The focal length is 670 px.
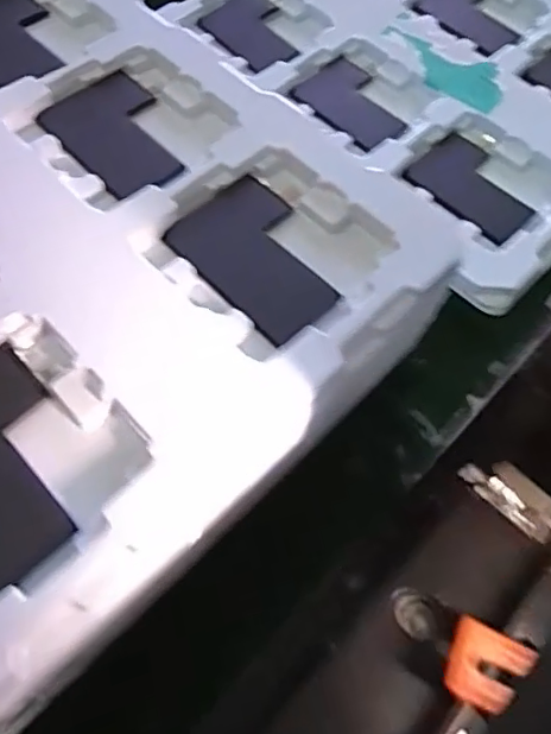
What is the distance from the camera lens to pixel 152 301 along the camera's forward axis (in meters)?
0.27

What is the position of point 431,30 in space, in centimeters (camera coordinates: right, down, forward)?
(11.6, -25.4, 47.7)

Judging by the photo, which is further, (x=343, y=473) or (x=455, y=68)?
(x=455, y=68)

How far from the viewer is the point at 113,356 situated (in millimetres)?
255

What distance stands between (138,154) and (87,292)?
0.09 metres

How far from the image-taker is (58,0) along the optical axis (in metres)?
0.35

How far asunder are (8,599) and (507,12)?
1.732ft

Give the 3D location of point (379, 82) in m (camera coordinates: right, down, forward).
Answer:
(0.073, -0.205, 0.458)

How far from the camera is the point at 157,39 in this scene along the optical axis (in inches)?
13.39

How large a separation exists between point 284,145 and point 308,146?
1.2 cm

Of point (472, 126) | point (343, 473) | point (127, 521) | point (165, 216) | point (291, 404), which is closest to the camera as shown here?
point (127, 521)

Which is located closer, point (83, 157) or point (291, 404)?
point (291, 404)

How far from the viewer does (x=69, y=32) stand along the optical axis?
343 millimetres

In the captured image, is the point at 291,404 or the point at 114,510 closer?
the point at 114,510

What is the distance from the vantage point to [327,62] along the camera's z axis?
1.506ft

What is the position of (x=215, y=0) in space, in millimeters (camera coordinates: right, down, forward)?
(-46, -284, 473)

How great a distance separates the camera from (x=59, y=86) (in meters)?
0.32

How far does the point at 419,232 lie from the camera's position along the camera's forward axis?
0.30 m

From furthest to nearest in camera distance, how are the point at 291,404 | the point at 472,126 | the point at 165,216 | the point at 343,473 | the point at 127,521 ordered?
1. the point at 472,126
2. the point at 343,473
3. the point at 165,216
4. the point at 291,404
5. the point at 127,521

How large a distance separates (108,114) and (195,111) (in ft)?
0.15

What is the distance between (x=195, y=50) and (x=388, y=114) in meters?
0.17

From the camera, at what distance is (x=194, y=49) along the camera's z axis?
333mm

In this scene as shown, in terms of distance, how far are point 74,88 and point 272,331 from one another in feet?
0.57
